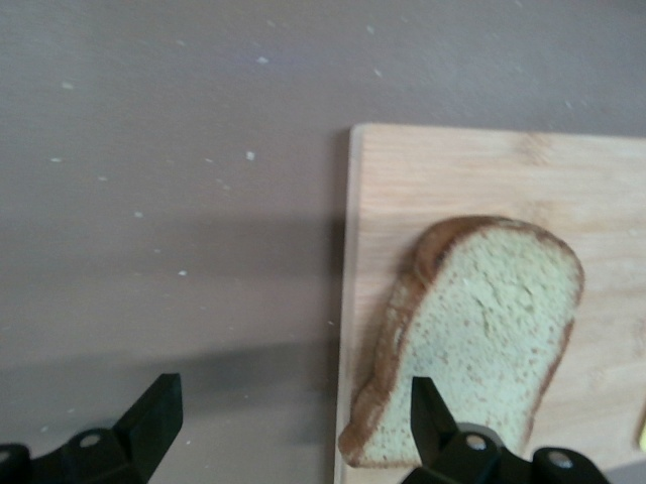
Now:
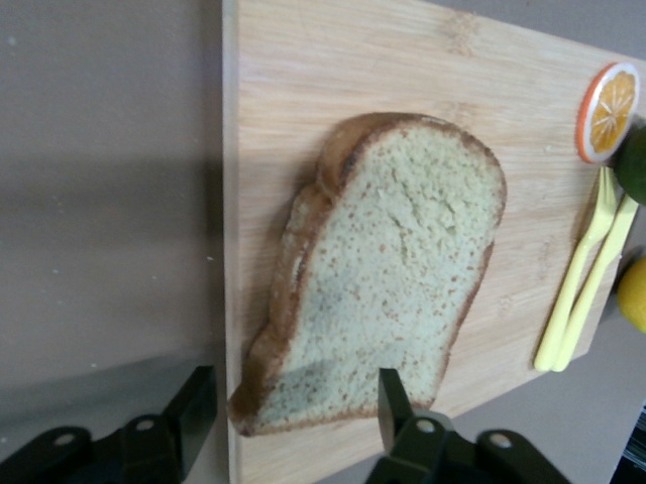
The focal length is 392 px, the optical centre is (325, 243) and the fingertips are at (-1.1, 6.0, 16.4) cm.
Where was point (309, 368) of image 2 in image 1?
[404, 416]
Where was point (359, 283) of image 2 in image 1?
[447, 351]
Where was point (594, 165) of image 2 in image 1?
out of view
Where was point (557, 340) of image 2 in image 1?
out of view
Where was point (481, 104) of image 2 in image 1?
[558, 200]
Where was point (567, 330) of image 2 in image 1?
out of view
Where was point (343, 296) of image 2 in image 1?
[434, 360]
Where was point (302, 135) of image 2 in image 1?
[404, 235]
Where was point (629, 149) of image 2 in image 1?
out of view
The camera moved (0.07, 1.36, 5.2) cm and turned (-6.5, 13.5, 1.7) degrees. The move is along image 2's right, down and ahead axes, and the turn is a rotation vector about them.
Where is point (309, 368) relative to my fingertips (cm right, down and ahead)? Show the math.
In image 1: (404, 416)
Lens distortion: small
Corrected for the turn = (404, 416) rotated by (6.5, -13.5, -1.7) degrees = (313, 361)
Parallax in y = 361 - 368 = -7 px, too small to triangulate
Depth by eye ~ 16.0 cm
Right of the camera = (x - centre x) * depth / focal length = (309 - 325) * 16.0 / 392 = -0.7 cm
Down from the camera = (y - centre y) * depth / focal length = (368 - 243) * 16.0 / 392 = 5.1 cm
From the fingertips = (right, down, depth) - fingertips = (-0.7, 5.1, 16.0) - (-1.1, 6.0, 16.4) = (0.4, -0.9, -0.4) cm
Would closing now pinch that exact spot? yes
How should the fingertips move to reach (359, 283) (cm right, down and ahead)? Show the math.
In image 1: (447, 351)
Lens distortion: small
Corrected for the turn = (447, 351) rotated by (6.5, -13.5, -1.7) degrees = (352, 299)
Parallax in y = 299 - 283 = 16 px
Pixels from centre = 299 - 243 = 56 px
Depth = (focal length * move down - pixels from centre * move ahead) / parallax = (392 * 1.36 - 56 * 5.2) / 16 = (533.12 - 291.2) / 16 = 241.92 / 16 = 15.1 cm
Right of the camera = (x - centre x) * depth / focal length = (359 - 325) * 15.1 / 392 = 1.3 cm
Down from the camera = (y - centre y) * depth / focal length = (283 - 243) * 15.1 / 392 = 1.5 cm
From the fingertips = (right, down, depth) - fingertips = (1.3, 1.5, 15.1) - (-1.1, 6.0, 16.4) = (2.4, -4.5, -1.3) cm
Would closing now pinch that exact spot? no
